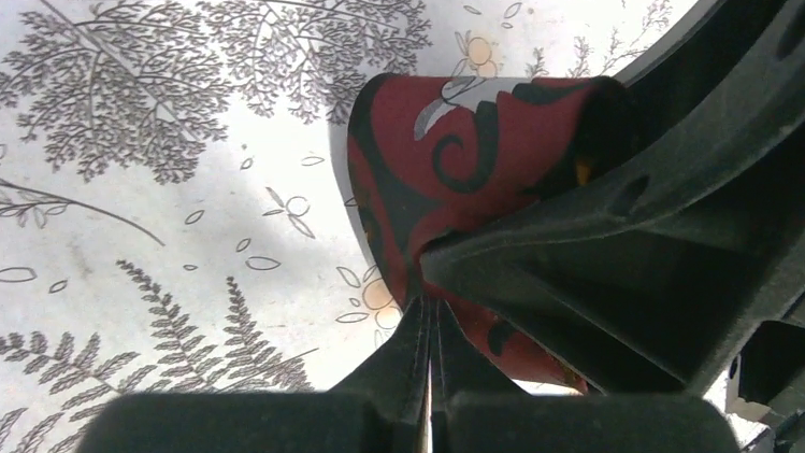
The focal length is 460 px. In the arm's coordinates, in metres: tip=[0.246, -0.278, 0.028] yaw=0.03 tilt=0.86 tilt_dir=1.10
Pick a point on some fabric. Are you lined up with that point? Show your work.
Fabric: at (182, 273)
Going straight down, the gripper lands at: (404, 293)
Gap right in the picture: about -0.070 m
Gap up in the picture: about 0.014 m
Picture right, in the arm's axes = (cos(yaw), sin(yaw)) = (cos(0.03), sin(0.03)) = (1.000, 0.030)
Picture up, in the arm's axes = (-sin(yaw), cos(yaw)) = (-0.030, 1.000)
Move = gap right * picture right + gap up * picture up = -0.070 * (1.000, 0.030) + 0.014 * (-0.030, 1.000) = (-0.070, 0.012) m
Goal = tip + move = (0.246, -0.278) + (-0.070, 0.012) = (0.176, -0.266) m
Length of the move = sqrt((-0.070)^2 + 0.012^2) = 0.071 m
Lined up (within 0.02 m)? 0.071 >= 0.02, so no
